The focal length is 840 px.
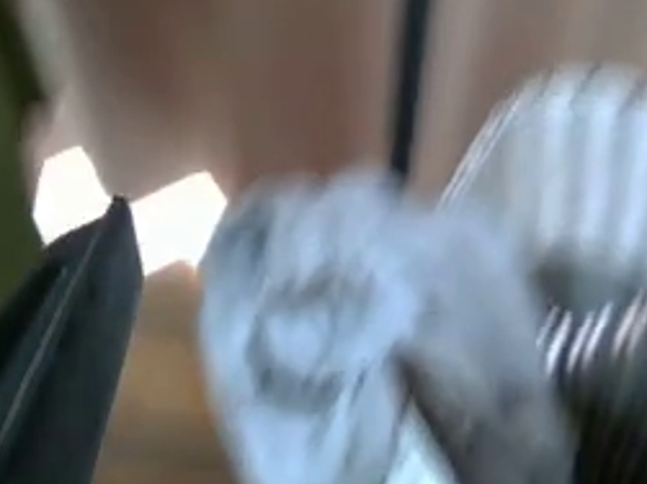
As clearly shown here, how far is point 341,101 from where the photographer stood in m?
0.838

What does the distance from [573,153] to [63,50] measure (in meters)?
0.494

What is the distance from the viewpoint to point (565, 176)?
2.168 ft

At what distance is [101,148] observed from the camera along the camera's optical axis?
94.2cm

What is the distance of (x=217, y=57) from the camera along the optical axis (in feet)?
2.675

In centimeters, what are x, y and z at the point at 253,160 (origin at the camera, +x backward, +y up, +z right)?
(-91.0, 8.5, -7.3)

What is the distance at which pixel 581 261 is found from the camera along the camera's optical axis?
0.699m

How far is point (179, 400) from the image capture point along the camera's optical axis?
89.3 centimetres

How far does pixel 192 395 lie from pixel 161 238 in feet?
0.700

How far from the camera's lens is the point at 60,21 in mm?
804

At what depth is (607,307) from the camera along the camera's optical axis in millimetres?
699

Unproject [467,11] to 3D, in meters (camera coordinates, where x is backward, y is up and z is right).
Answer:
(-0.734, 0.200, 0.127)

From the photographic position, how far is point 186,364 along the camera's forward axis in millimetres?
916

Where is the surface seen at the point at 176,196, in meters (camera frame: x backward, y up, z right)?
(-0.976, 0.049, -0.166)
